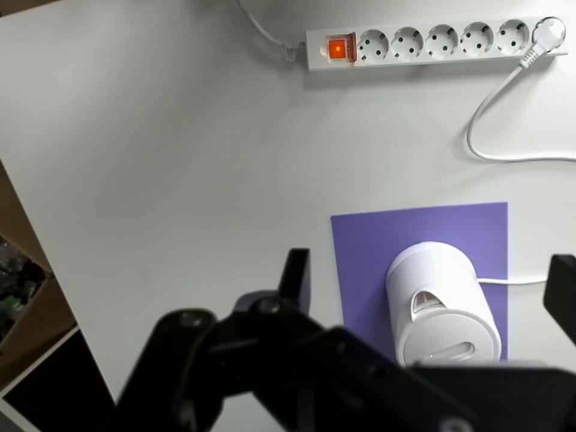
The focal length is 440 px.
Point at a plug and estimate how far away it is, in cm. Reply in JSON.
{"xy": [549, 32], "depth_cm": 52.5}
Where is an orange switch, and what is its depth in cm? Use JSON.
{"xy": [336, 44], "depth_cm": 55.2}
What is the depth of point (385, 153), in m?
0.624
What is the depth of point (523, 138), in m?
0.605
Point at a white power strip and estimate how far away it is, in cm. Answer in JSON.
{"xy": [474, 39], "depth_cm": 55.1}
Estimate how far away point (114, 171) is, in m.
0.657
